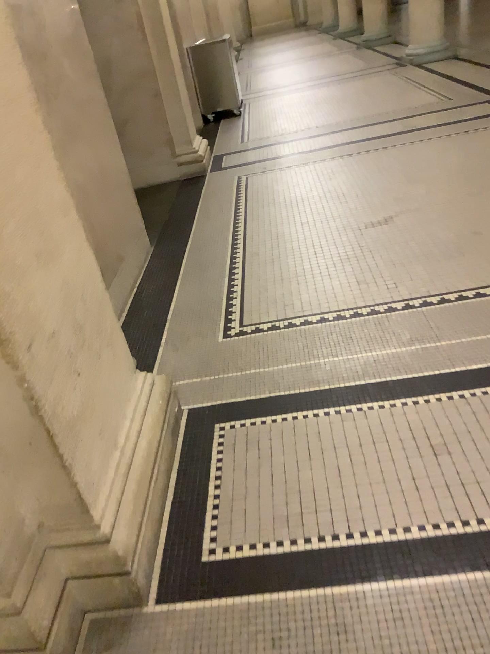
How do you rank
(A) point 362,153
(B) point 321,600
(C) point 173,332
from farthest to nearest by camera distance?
(A) point 362,153 > (C) point 173,332 > (B) point 321,600

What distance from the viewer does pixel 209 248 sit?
3.64 meters

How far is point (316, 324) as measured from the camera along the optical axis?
2.55m

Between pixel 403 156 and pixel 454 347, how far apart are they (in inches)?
116

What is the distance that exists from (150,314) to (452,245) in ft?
5.61

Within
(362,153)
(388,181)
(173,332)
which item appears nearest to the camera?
(173,332)

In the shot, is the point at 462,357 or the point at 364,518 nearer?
the point at 364,518

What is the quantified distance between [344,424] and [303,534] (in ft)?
1.59

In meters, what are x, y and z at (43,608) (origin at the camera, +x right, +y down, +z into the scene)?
(-0.48, 0.69, 1.30)

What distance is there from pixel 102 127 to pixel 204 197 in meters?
1.55

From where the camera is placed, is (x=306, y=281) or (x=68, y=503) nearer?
(x=68, y=503)

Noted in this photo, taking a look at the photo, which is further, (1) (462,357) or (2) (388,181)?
(2) (388,181)

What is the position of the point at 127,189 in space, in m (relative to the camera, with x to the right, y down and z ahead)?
(-0.74, -0.83, 3.42)

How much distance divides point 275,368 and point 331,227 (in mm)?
1551

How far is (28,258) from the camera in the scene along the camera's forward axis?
129 centimetres

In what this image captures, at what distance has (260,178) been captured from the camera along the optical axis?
486 cm

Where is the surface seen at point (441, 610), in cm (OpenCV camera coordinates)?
(47, 69, 129)

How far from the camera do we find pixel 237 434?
6.53 ft

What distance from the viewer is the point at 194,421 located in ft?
6.91

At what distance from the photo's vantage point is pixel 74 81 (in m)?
2.81

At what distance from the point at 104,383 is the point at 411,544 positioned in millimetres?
990

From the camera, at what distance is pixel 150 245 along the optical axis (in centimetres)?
387

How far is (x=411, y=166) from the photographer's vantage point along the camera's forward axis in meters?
4.34
